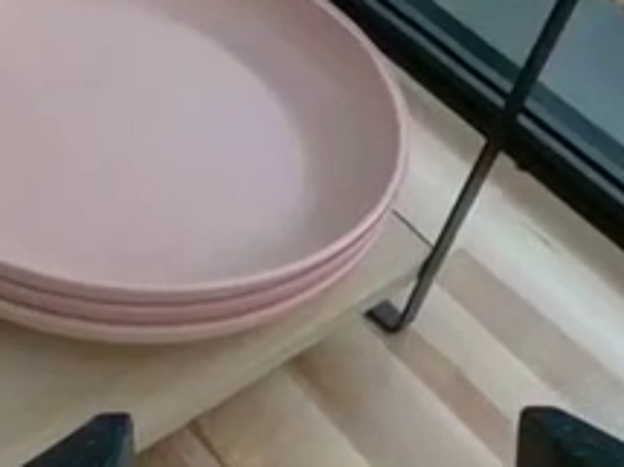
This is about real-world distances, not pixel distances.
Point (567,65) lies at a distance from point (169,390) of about 88 in.
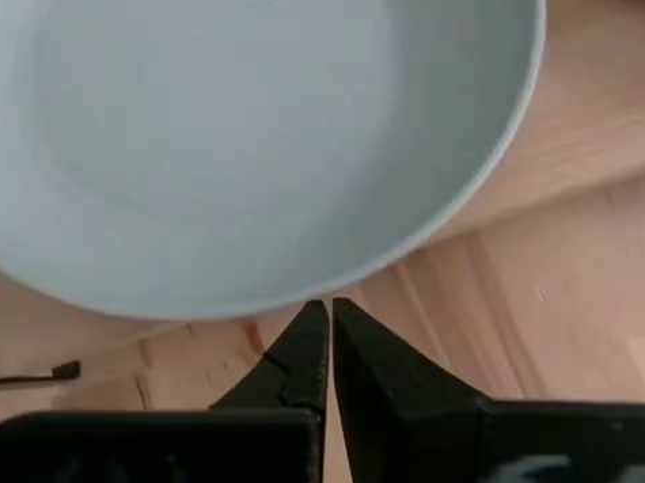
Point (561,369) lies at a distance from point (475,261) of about 2 in.
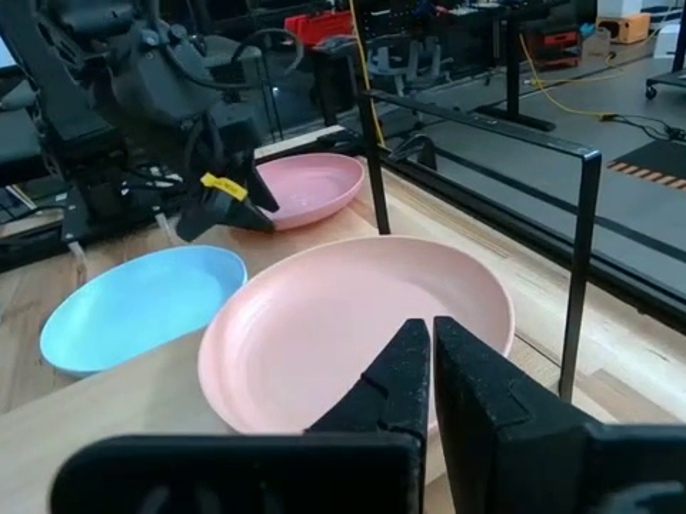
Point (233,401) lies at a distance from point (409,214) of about 14 in.
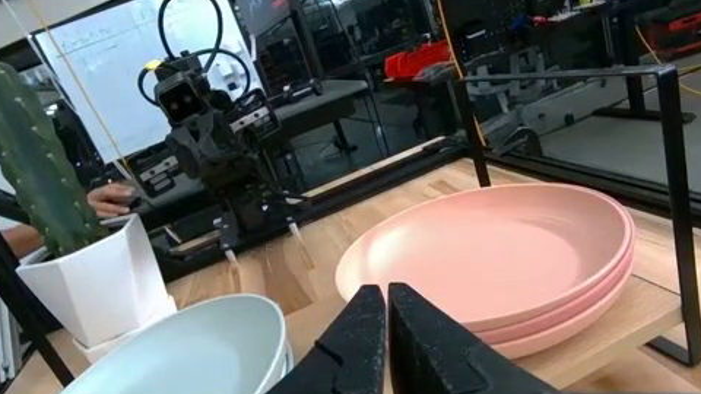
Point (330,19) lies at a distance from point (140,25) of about 49 in.
